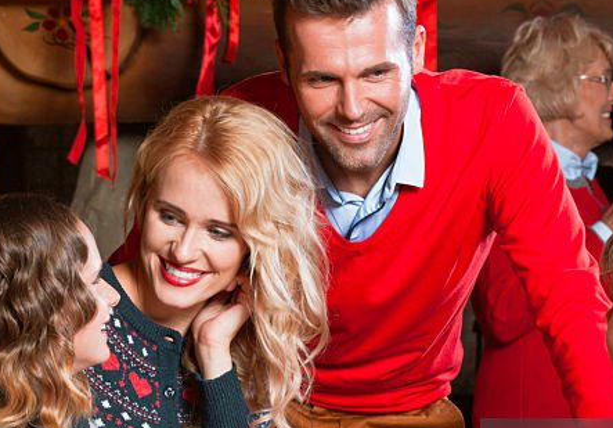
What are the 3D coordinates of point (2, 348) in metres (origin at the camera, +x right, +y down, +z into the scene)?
(-0.35, 0.15, 1.85)

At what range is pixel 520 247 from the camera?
8.34 feet

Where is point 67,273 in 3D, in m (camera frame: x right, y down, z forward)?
(-0.28, 0.07, 1.90)

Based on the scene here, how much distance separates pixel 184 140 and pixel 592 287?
2.20 feet

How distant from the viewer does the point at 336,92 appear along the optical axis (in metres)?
2.43

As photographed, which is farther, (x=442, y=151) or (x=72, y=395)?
(x=442, y=151)

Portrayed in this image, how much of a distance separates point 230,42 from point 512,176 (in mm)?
1295

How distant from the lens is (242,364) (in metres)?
2.24

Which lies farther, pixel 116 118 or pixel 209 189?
pixel 116 118

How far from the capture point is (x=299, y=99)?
97.5 inches

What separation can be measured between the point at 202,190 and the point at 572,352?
2.03ft

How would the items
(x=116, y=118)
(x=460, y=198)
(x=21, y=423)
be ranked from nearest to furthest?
1. (x=21, y=423)
2. (x=460, y=198)
3. (x=116, y=118)

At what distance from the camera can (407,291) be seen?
264 centimetres

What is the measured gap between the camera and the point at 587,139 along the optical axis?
3.64m

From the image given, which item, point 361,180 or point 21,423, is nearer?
point 21,423

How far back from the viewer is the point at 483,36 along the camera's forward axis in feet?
12.4

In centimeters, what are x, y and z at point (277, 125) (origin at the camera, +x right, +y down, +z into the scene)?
(-4, -12, 230)

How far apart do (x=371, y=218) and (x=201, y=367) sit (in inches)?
20.1

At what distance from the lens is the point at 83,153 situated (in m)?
4.11

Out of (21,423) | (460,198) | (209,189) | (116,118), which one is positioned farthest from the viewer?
(116,118)

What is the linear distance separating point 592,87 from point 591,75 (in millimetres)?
28

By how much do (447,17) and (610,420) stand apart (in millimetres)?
1658

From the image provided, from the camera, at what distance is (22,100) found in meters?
3.91
